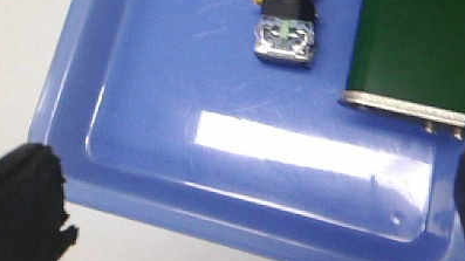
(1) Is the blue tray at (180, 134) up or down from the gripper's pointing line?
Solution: Down.
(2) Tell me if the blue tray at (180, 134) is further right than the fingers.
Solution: No.
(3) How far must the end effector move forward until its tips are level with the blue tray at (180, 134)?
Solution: 22.3 centimeters.
